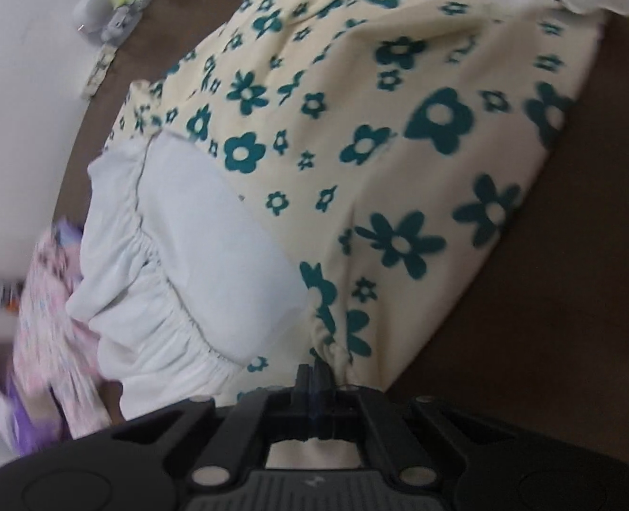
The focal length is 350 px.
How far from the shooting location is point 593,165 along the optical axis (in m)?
0.119

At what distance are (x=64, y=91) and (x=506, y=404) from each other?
0.778 metres

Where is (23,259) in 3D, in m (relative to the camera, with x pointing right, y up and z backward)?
(-0.554, 0.009, -0.503)

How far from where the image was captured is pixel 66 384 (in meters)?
0.334

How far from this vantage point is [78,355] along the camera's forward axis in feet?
0.978

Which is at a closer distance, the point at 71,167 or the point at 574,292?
the point at 574,292

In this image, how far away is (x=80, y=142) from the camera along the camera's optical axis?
1.637 ft

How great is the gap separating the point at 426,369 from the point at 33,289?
0.480 m

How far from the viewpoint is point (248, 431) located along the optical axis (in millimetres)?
75

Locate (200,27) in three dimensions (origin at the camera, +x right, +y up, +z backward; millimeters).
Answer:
(-131, 269, -333)

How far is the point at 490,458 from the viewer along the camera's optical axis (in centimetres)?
5.8

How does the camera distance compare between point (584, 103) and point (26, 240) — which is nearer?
point (584, 103)

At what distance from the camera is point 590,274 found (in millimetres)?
114

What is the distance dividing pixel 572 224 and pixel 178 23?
1.614 feet

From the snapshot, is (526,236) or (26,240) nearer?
(526,236)

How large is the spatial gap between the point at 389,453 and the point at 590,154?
0.500 ft

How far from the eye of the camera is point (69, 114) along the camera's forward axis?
52.3cm
